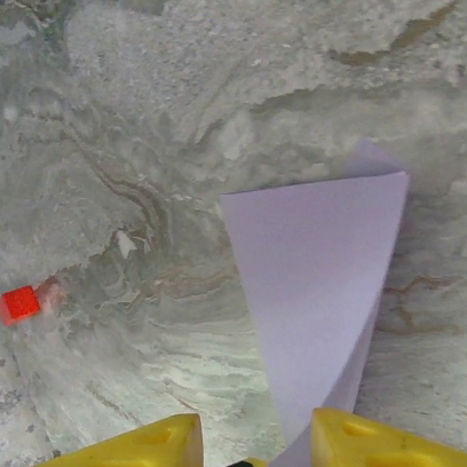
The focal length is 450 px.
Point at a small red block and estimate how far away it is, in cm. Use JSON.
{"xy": [17, 303], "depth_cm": 47.2}
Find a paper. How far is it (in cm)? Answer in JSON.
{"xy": [313, 243], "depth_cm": 17.2}
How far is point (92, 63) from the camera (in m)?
0.25
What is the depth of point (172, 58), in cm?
19.7
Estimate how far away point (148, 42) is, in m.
0.21
